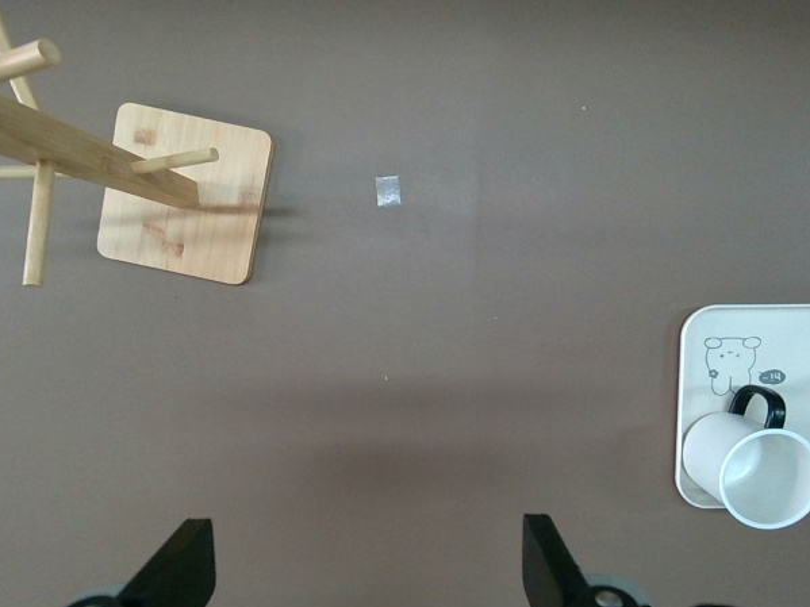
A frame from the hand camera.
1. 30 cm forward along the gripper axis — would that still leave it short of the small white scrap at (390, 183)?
Yes.
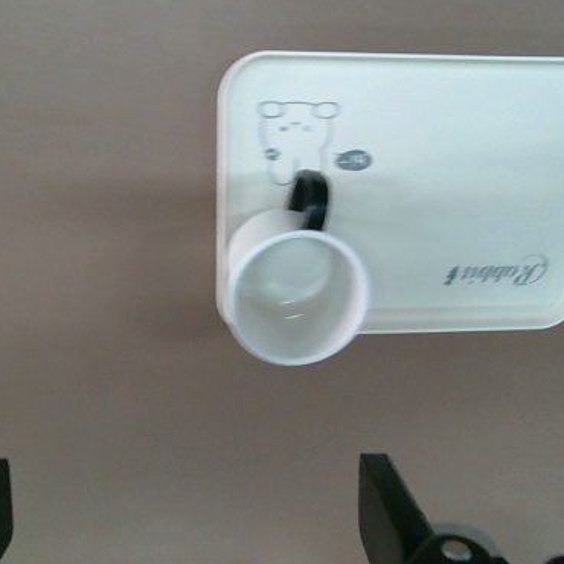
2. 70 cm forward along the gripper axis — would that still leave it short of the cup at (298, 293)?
No.
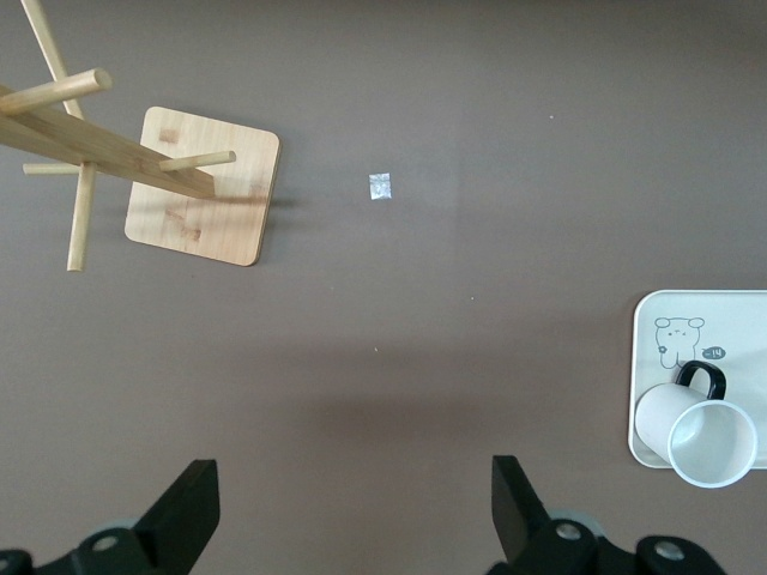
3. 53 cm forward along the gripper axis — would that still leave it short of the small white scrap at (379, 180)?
No.
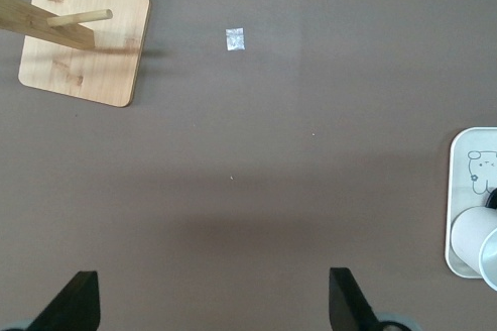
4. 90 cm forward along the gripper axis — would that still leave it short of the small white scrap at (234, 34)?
No.
